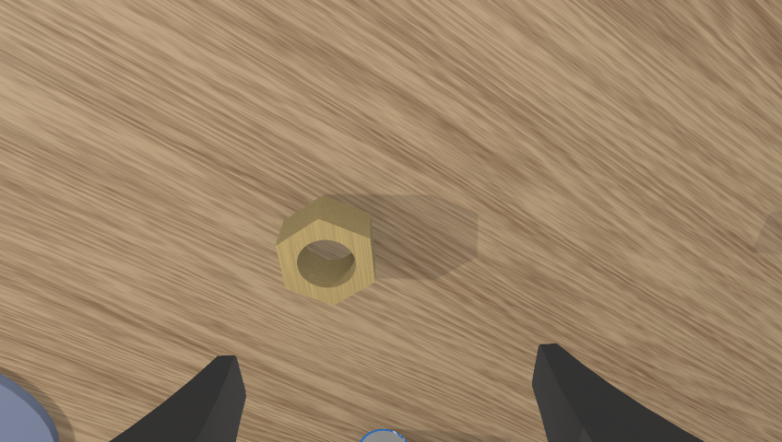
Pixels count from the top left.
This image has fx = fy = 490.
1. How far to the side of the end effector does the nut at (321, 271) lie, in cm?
Close to 2.4 cm to the left.
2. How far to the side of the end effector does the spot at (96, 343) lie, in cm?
Close to 12.3 cm to the left.
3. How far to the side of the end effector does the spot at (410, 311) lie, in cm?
Close to 1.1 cm to the right.
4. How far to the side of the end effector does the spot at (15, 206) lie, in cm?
Close to 13.1 cm to the left.
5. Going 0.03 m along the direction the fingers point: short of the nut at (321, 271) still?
yep
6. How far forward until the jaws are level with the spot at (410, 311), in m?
0.070 m or so.
